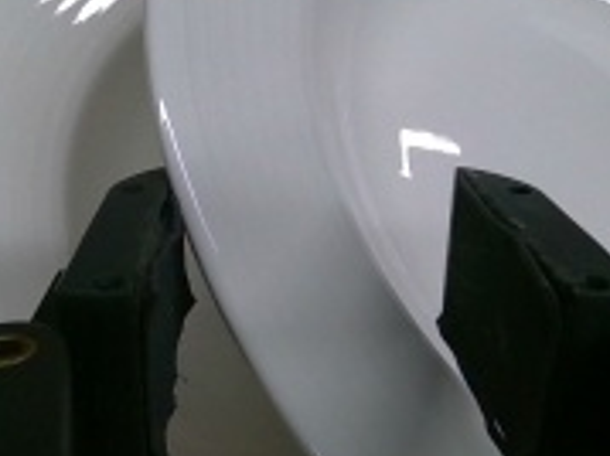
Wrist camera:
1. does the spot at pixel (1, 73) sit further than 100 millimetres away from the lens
Yes
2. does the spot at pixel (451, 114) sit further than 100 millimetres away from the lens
Yes
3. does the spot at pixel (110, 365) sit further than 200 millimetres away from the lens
No
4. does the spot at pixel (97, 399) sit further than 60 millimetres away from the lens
Yes
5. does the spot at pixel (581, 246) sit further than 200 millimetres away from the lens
No
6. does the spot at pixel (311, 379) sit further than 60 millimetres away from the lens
Yes
